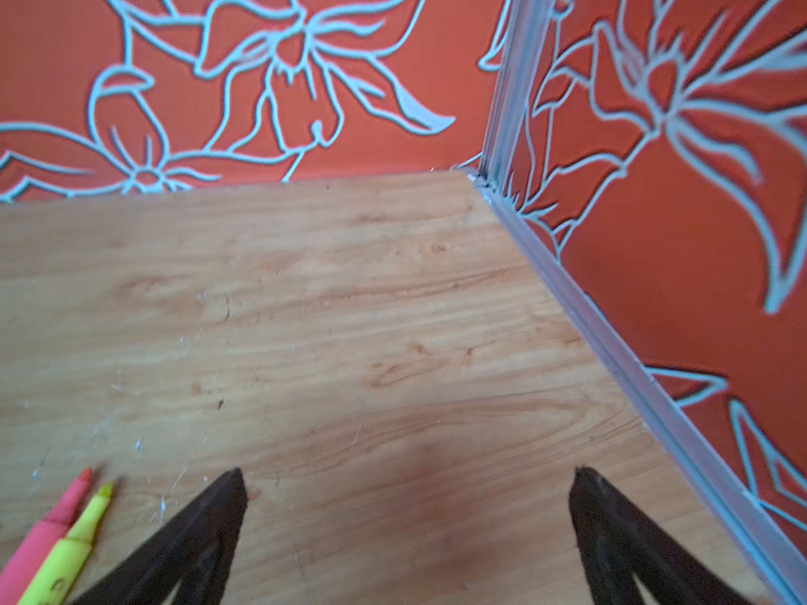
Which way should the end effector shift to line up with the pink pen at column 48, row 532, left or right?

left

Measure how far the pink pen at column 48, row 532 sits above or below the gripper's centerline in the wrist view.

down 8.8cm

Lateral offset, tool tip to the yellow pen at column 54, row 578?

left 16.3cm

Estimate the distance from the camera to the pink pen at column 48, row 532.

roughly 16.8cm

How far forward along the approach axis does the yellow pen at column 54, row 578 sit relative to the gripper's fingertips?

roughly 2.5cm

